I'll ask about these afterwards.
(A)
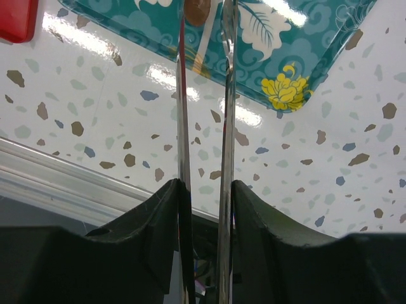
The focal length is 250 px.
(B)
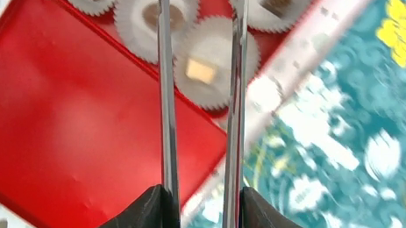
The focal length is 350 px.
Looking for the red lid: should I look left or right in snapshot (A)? left
